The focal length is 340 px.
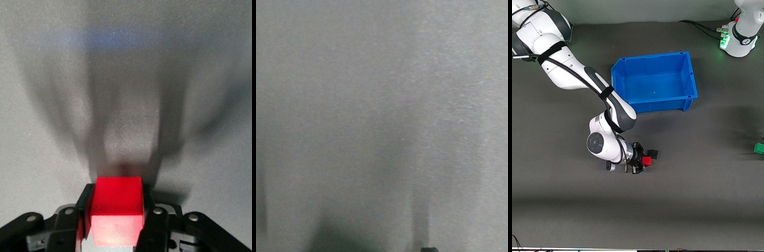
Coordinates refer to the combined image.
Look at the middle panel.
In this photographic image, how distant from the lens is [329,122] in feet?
0.539

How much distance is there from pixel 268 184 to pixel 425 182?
0.077 meters

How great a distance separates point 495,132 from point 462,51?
4.1 cm

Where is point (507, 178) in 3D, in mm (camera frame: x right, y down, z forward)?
(59, 25, 162)

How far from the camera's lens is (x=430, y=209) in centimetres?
16.2

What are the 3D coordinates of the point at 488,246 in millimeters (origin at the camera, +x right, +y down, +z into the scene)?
(51, 57, 162)

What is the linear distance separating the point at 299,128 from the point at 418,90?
0.060 m

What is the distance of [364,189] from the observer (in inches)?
6.42

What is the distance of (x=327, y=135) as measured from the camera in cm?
16.4

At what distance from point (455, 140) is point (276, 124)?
0.285 ft

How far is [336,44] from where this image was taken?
0.164 meters

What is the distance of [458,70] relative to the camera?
0.534ft

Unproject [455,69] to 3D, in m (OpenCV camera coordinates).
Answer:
(0.034, -0.026, 0.163)

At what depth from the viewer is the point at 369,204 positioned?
0.535 feet

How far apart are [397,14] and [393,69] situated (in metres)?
0.026

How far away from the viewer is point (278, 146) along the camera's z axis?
16.5cm

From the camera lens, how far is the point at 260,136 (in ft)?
0.542

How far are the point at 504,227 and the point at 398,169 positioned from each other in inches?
2.24
